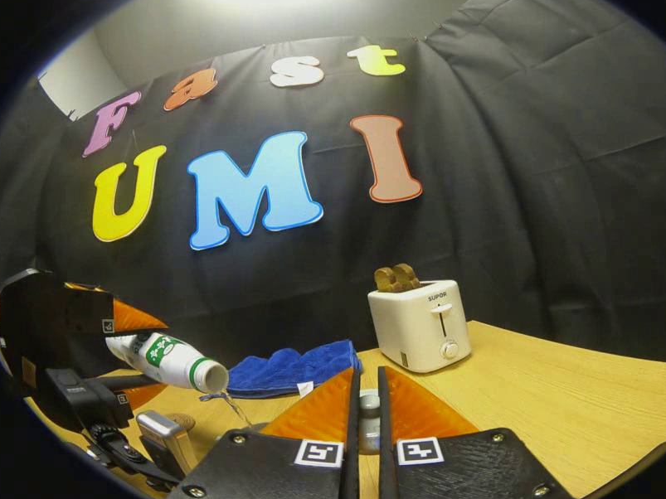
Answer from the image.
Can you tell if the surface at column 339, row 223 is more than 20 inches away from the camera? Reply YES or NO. YES
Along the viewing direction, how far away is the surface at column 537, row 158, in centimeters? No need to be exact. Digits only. 48
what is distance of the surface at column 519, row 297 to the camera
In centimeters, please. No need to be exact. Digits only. 55
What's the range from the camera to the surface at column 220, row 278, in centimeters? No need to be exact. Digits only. 65
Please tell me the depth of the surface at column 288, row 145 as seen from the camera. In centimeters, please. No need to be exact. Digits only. 74
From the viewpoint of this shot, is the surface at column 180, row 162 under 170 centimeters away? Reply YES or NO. YES
